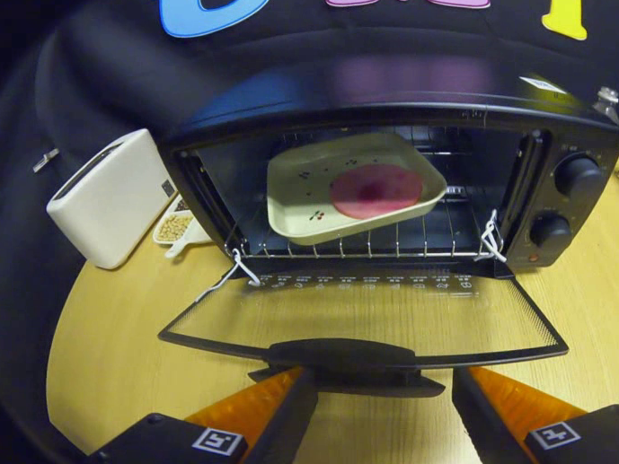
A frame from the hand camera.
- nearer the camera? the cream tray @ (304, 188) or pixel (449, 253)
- Pixel (449, 253)
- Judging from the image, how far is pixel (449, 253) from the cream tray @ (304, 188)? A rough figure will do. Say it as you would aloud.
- Fifteen centimetres
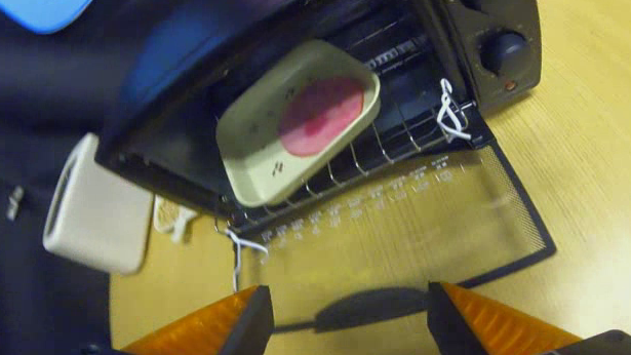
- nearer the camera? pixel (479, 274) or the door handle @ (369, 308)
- Pixel (479, 274)
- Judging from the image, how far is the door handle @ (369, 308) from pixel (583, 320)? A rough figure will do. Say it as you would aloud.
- Seventeen centimetres
